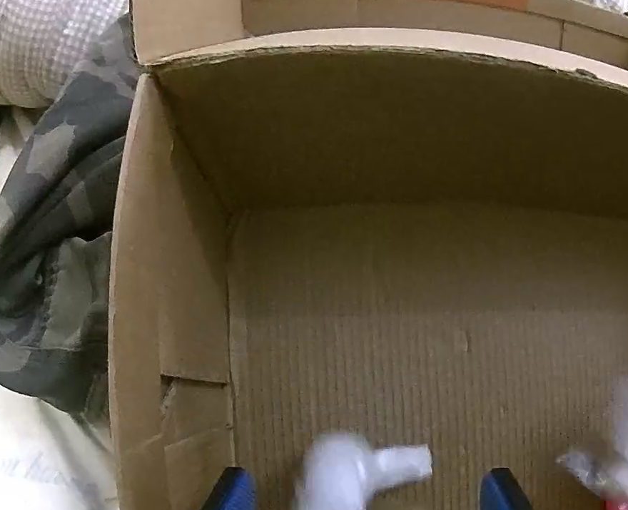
Question: Point to a blurred white mushroom-shaped soft toy. Not visible? Then just say "missing".
Answer: (x=344, y=501)

Question: Find the open cardboard box and give the pixel. Not visible? Then just say "missing".
Answer: (x=173, y=273)

Question: Tell me how far it is between point (x=482, y=373) and point (x=329, y=241). I need it in centimetres. Roughly is fine.
Answer: 9 centimeters

